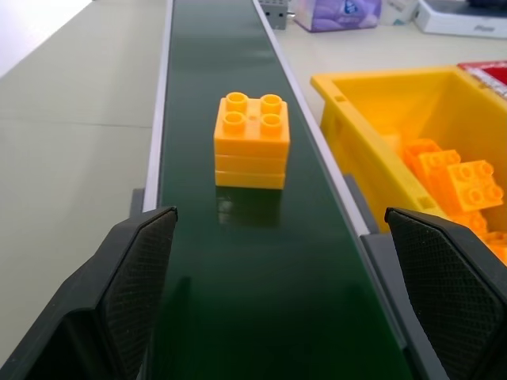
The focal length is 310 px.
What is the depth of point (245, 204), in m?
0.135
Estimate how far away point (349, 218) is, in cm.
13.1
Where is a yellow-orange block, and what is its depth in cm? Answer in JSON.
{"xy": [224, 178], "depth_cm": 13.9}
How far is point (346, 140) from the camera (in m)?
0.183
